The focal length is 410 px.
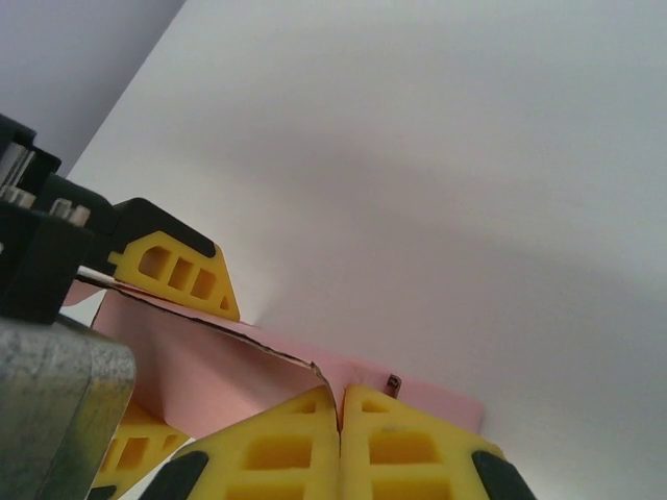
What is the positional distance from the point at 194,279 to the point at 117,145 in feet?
1.44

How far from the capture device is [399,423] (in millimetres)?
73

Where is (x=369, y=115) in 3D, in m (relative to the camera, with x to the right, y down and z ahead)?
(0.024, -0.096, 0.290)

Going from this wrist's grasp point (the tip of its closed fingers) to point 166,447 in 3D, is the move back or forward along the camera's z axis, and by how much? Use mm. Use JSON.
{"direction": "forward", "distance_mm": 48}

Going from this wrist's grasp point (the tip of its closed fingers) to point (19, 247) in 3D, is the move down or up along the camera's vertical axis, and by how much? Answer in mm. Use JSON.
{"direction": "up", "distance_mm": 36}

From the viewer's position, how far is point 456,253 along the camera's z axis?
214mm

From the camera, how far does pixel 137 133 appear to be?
1.585 ft

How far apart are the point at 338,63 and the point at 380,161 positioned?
0.12 meters

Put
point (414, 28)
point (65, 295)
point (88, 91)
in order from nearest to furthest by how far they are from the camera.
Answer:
point (65, 295), point (414, 28), point (88, 91)

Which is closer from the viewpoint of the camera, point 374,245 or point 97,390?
point 97,390

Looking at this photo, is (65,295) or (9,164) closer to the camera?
(65,295)

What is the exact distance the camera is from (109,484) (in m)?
0.13

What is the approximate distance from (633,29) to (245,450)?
0.891 ft

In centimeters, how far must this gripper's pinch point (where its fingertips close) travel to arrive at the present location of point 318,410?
1.6

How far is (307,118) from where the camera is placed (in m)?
0.32

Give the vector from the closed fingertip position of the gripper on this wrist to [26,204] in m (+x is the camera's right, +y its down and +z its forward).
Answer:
(-0.079, -0.047, 0.008)

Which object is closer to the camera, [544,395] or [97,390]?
[97,390]

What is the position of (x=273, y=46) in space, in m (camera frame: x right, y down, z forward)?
(-0.061, -0.200, 0.398)

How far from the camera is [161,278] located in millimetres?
133

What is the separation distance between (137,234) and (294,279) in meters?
0.15

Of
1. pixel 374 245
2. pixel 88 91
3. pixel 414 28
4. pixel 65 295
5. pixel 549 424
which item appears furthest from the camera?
pixel 88 91

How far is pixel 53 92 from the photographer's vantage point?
1.849 feet

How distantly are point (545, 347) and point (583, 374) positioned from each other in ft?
0.06

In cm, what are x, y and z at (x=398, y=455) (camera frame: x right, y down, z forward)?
(1.1, 3.7, 7.3)

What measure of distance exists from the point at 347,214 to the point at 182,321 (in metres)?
0.15

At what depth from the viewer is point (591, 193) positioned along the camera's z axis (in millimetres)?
192

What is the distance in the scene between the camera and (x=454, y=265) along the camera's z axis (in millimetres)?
213
